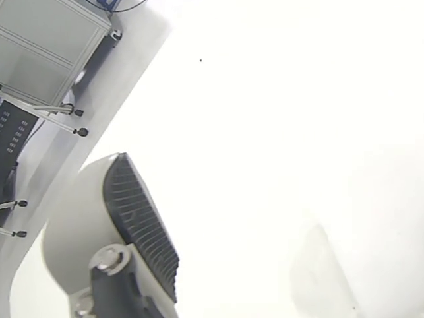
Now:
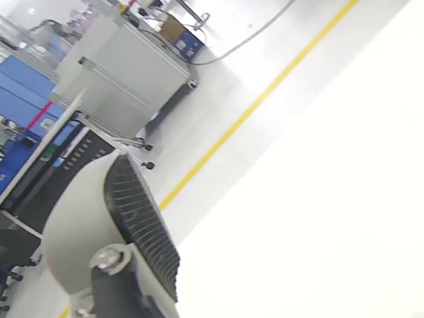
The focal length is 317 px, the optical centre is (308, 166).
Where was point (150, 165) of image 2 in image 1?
[83, 132]
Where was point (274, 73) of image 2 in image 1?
[203, 11]
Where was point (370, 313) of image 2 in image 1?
[239, 249]
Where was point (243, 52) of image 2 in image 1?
out of view
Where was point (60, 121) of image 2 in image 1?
out of view
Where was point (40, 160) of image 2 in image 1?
out of view
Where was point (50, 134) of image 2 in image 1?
out of view
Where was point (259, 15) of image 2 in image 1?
out of view
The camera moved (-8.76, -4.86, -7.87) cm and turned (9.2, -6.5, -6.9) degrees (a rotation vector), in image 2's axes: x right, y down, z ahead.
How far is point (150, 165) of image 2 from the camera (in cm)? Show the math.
In image 1: (83, 132)
Lens distortion: too large to triangulate
Depth by eye ≈ 263.7 cm
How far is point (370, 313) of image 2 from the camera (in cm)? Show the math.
In image 1: (239, 249)
Lens distortion: small
Without the rotation = (239, 249) rotated by (-9.2, 6.5, 6.9) degrees = (260, 297)
Disparity in x = 260 - 370 = -110 px
Pixels from centre = 260 - 308 = -48 px
Depth = (focal length × move right - pixels from centre × move ahead) / disparity = (317 × (-8.76) - (-48) × (-7.87)) / (-110) = (-2776.92 - 377.76) / (-110) = -3154.68 / (-110) = 28.7 cm
